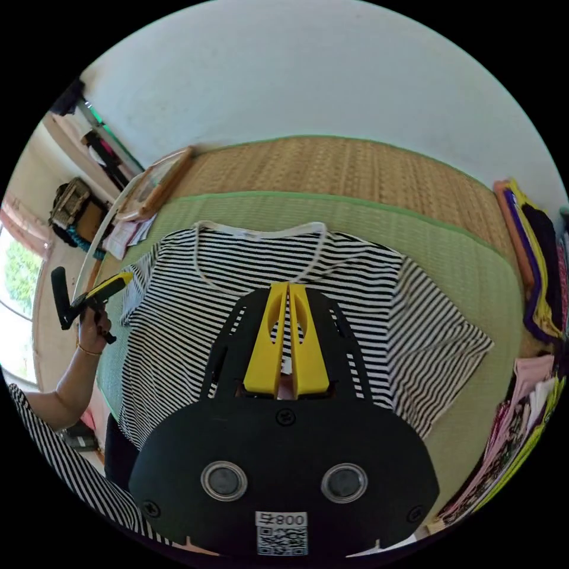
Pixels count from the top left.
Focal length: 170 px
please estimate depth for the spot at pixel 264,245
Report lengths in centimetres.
approx. 28 centimetres
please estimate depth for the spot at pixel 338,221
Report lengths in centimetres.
approx. 27 centimetres
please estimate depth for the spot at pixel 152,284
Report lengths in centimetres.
approx. 33 centimetres
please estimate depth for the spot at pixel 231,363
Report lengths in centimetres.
approx. 7 centimetres
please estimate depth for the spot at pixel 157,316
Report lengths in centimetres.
approx. 30 centimetres
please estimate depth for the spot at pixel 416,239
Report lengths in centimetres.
approx. 22 centimetres
